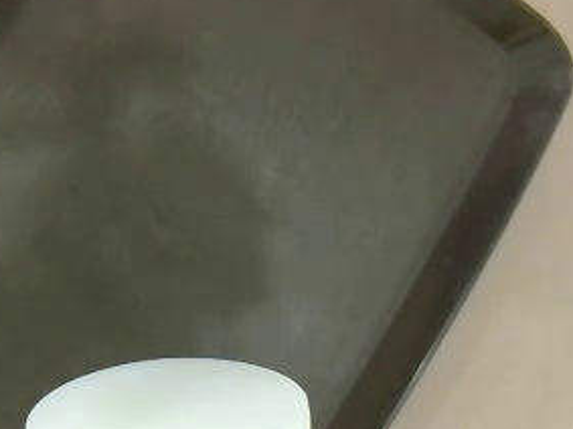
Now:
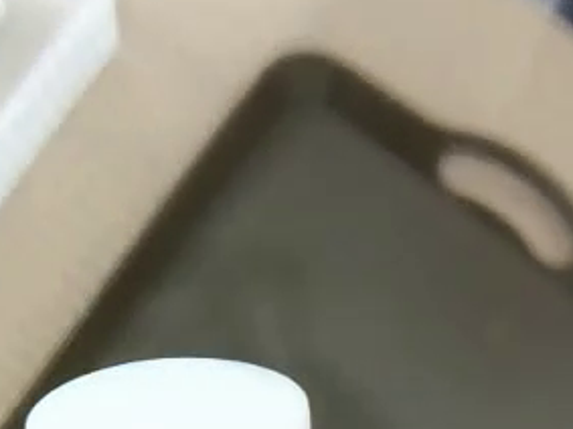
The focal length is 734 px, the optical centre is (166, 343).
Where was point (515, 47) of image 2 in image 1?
out of view
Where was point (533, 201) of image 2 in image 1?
out of view
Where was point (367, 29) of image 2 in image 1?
out of view
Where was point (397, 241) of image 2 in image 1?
out of view
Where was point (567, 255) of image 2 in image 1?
out of view
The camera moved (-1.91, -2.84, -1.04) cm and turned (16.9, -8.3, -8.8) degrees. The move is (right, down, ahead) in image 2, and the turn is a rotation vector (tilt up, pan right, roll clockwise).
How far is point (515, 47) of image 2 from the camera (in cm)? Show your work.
In image 1: out of view, so can't triangulate
Depth ≈ 36.0 cm
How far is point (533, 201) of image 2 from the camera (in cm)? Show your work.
In image 1: out of view, so can't triangulate
Depth ≈ 34.4 cm
